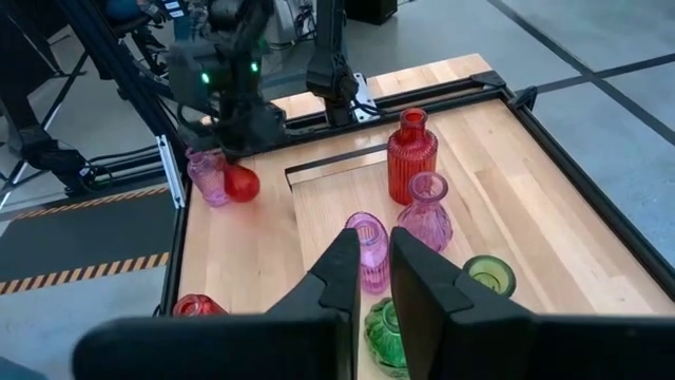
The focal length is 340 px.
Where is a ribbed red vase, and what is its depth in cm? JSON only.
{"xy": [413, 141], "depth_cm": 38.6}
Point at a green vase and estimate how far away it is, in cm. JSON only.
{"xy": [383, 336], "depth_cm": 29.4}
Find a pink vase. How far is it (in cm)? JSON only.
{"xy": [423, 216], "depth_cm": 35.0}
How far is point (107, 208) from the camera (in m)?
1.871
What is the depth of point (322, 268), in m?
0.075
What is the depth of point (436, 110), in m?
0.775
